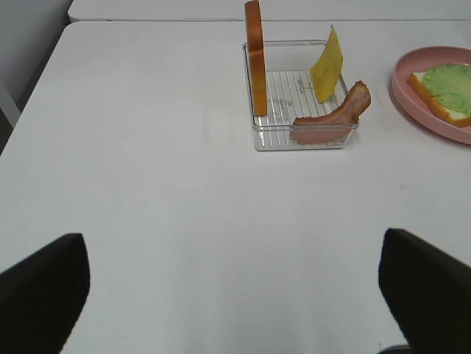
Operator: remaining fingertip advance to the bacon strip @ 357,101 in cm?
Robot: 34.4 centimeters.
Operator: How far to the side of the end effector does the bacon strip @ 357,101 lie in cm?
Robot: 15.7 centimeters right.
